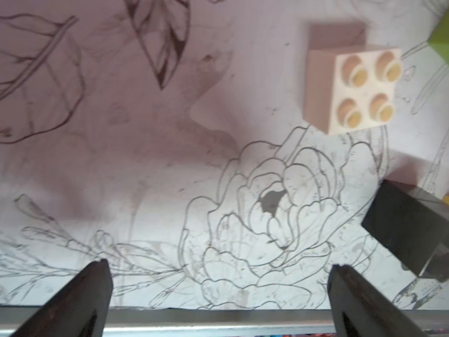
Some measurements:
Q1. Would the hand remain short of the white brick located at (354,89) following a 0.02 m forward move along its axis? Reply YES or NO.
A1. YES

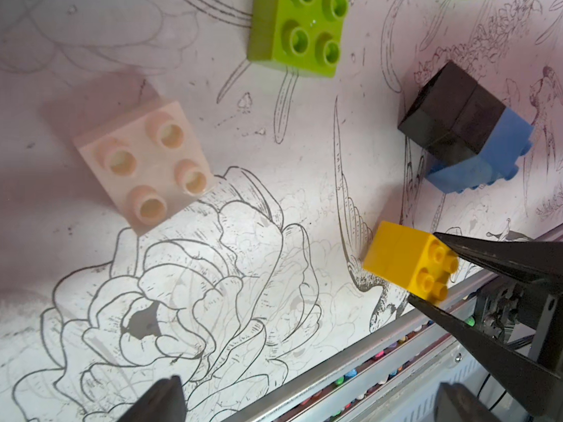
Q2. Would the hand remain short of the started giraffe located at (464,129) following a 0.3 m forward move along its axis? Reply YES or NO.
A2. NO

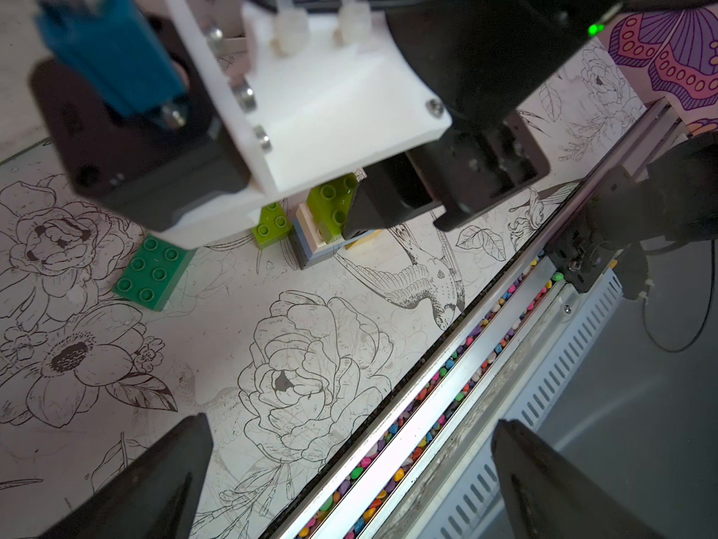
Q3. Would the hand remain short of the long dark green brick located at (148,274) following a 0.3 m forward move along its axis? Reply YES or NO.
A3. NO

